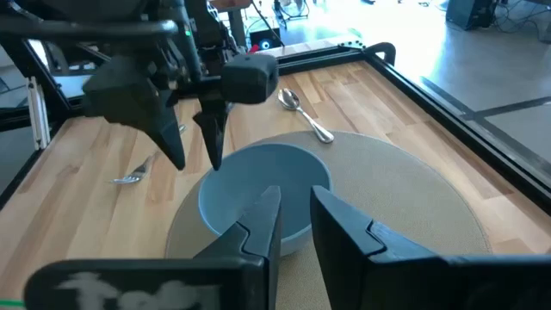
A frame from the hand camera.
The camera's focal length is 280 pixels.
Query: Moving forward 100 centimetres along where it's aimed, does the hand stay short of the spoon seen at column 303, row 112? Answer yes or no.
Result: No.
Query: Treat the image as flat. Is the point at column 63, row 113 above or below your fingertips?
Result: Above.
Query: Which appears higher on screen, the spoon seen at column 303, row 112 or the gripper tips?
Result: The spoon seen at column 303, row 112.
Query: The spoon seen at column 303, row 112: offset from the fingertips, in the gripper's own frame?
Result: 4.4 centimetres right, then 6.0 centimetres down, then 43.1 centimetres forward.
